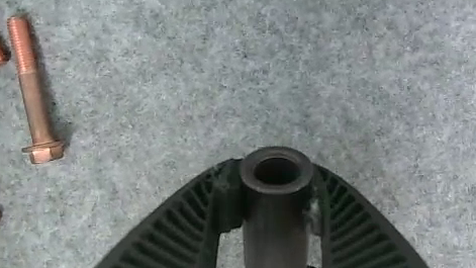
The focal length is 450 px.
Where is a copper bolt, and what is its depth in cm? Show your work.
Location: (43, 150)
Endpoints: (8, 24), (46, 161)
Span in the image = √((46 − 8)² + (161 − 24)²) = 142 px
Real span ≈ 7.2 cm
Distance = focal length × real span / span in the image = 450 × 7.2 / 142 = 22.8 cm
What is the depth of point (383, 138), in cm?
24.7
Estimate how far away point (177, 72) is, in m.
0.242
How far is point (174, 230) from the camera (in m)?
0.100
